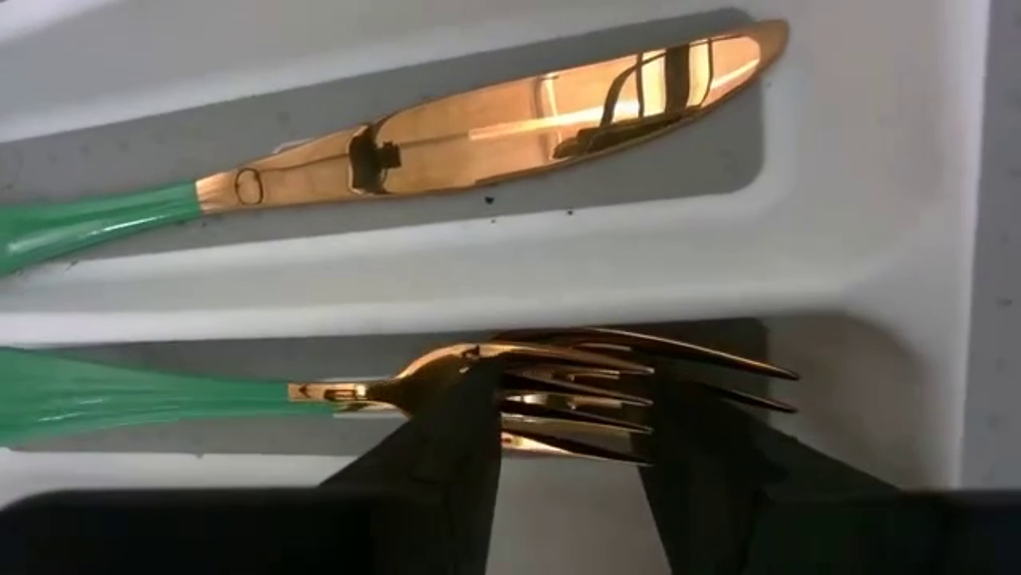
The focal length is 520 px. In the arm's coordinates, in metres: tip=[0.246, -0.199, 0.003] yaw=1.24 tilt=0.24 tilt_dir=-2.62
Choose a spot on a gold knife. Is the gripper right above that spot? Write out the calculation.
Gold knife: pixel (477, 118)
Going straight down, the gripper lands at: (561, 378)
Error right in the picture ≈ -0.017 m
Error up in the picture ≈ 0.052 m
Picture right, in the arm's axes = (cos(yaw), sin(yaw)) = (cos(1.24), sin(1.24)) = (0.325, 0.946)
Picture up, in the arm's axes = (-sin(yaw), cos(yaw)) = (-0.946, 0.325)
Move = error right · picture right + error up · picture up = -0.017 · (0.325, 0.946) + 0.052 · (-0.946, 0.325) = (-0.055, 0.001) m
Target = tip + move = (0.246, -0.199) + (-0.055, 0.001) = (0.191, -0.198) m
Length of the move = √((-0.055)² + 0.001²) = 0.055 m
Lined up (within 0.02 m)? 0.055 ≥ 0.02, so no
